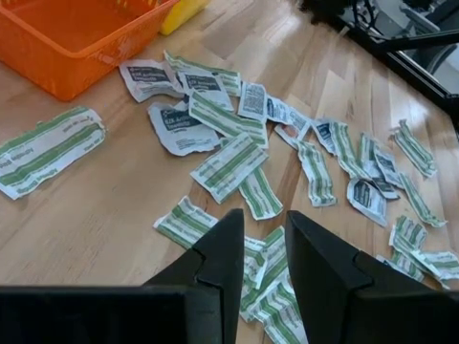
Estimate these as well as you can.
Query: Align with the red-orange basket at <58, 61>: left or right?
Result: left
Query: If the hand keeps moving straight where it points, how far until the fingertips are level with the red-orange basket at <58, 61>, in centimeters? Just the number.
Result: 10.3
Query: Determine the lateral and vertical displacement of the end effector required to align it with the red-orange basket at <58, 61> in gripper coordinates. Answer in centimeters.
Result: 11.9 to the left, 5.6 up
